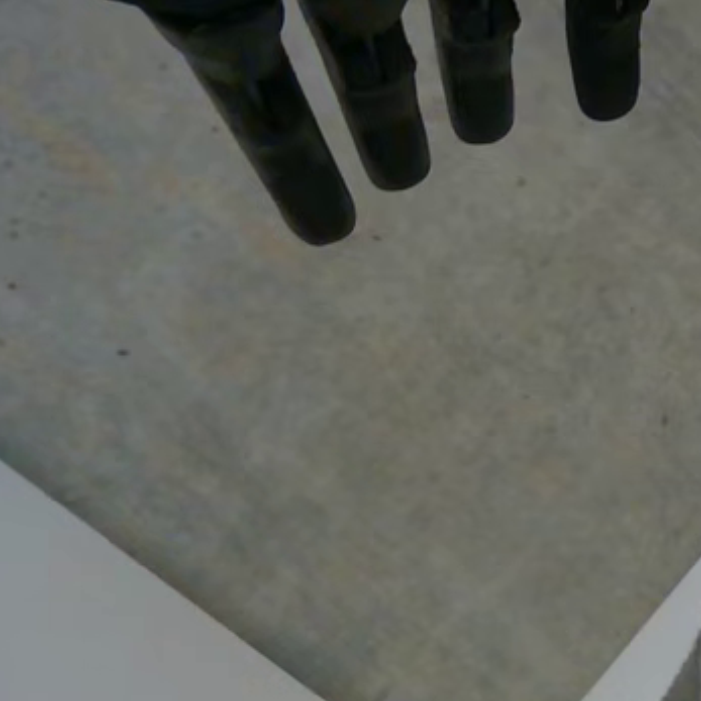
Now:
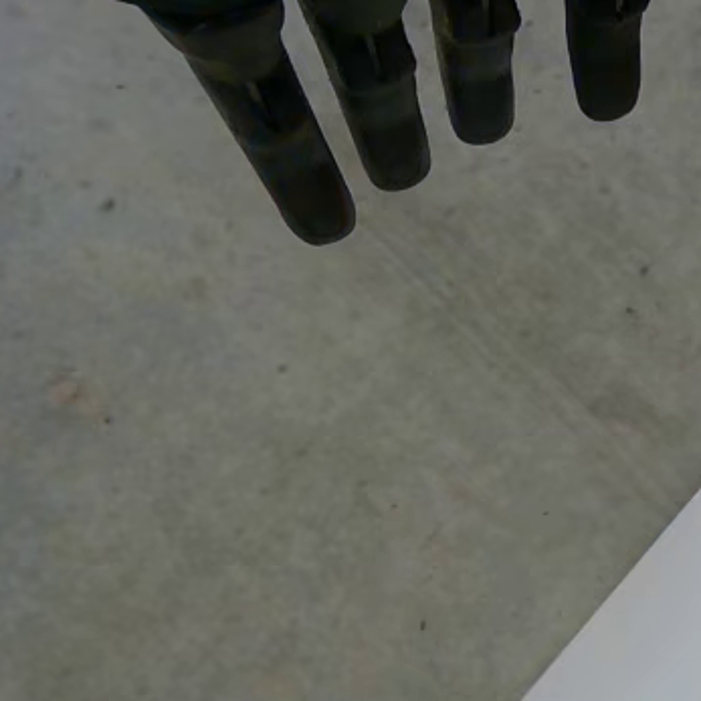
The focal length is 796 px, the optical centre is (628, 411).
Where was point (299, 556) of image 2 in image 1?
[552, 358]
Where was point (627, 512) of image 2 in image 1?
out of view
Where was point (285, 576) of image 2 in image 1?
[541, 377]
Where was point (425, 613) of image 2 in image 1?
[666, 408]
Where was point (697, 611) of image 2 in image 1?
out of view
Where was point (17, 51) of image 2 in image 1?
out of view
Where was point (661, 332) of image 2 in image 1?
out of view
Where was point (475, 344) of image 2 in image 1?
[699, 148]
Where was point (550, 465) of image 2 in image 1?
out of view
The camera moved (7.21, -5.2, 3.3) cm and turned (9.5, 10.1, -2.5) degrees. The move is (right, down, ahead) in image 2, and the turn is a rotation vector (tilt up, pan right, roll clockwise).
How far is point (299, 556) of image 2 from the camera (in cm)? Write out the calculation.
Match in image 1: (552, 358)
Lens distortion: small
Without the rotation = (552, 358) rotated by (-9.5, -10.1, 2.5) degrees = (405, 485)
Shift in x = 405 - 299 = 106 px
Pixels from centre = 405 - 628 = -223 px
Depth = (focal length * move right - pixels from centre * move ahead) / shift = (796 * 7.21 - (-223) * 3.3) / 106 = (5739.16 - (-735.9)) / 106 = 6475.06 / 106 = 61.1 cm
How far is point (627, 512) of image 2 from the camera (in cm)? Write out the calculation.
Match in image 1: out of view, so can't triangulate
Depth by eye ~ 68.1 cm
